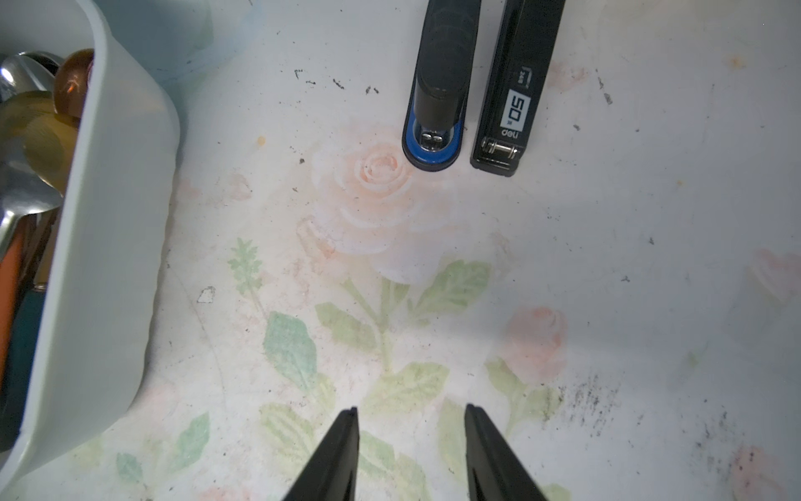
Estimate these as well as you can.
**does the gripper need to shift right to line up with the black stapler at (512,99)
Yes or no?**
yes

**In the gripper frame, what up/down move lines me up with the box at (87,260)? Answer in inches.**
up: 1.0 in

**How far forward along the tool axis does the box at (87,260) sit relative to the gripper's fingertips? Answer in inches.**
2.2 in

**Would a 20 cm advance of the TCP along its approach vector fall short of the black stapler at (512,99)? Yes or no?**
no

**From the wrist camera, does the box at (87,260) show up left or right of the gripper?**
left

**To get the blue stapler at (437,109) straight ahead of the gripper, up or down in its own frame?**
up

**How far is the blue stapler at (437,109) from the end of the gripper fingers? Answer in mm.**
138 mm

